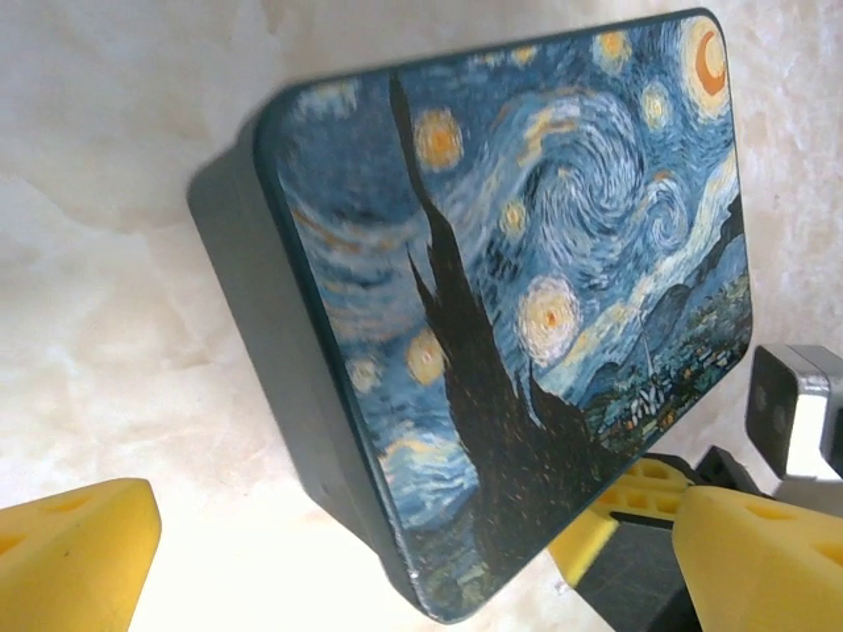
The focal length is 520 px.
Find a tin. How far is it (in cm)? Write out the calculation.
Location: (527, 263)
Opposite edges: (444, 55), (535, 554)
Apparent span = √((535 - 444)² + (554 - 55)²) = 507 px
Actual span ≈ 12.7 cm
Distance from the camera = focal length · actual span / apparent span = 520 · 12.7 / 507 = 13.0 cm
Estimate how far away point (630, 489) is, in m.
0.204
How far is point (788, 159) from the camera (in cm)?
38.5
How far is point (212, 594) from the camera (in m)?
0.167
